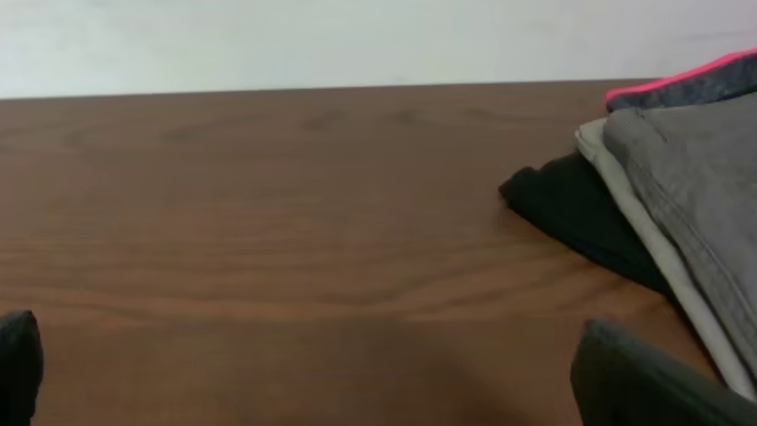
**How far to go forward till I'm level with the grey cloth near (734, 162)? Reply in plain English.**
28.8 cm ahead.

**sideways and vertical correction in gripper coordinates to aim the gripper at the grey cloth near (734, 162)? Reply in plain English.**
Go 31.1 cm right and 9.3 cm down.

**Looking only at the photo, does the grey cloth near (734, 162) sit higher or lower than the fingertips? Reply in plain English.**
The grey cloth near (734, 162) is higher in the photo.

